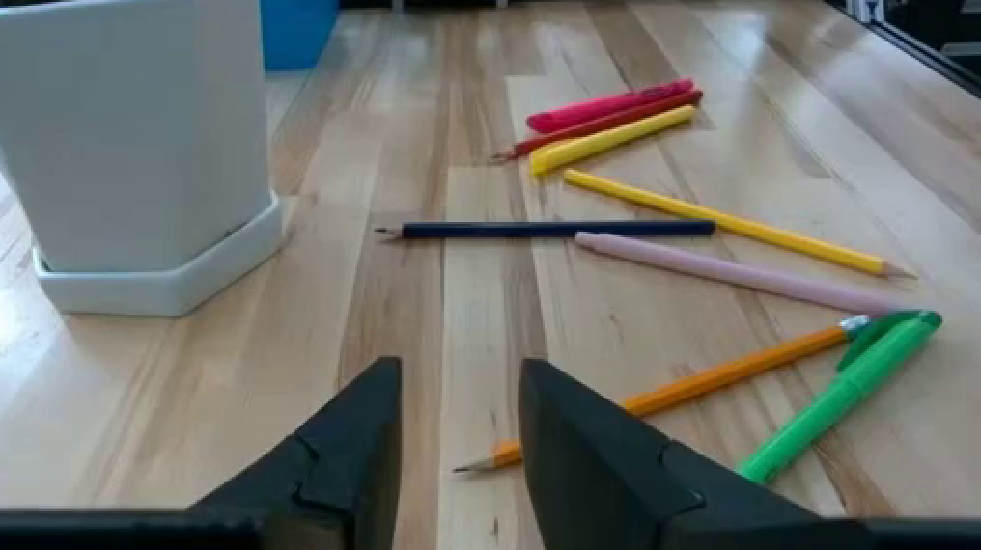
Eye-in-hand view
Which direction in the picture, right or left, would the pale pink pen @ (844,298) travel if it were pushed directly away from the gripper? right
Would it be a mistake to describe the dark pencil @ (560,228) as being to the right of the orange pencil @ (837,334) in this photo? yes
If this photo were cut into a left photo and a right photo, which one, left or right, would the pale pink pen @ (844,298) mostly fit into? right
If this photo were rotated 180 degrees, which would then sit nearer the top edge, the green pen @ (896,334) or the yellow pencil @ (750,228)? the green pen
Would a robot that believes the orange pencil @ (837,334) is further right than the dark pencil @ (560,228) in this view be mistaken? no
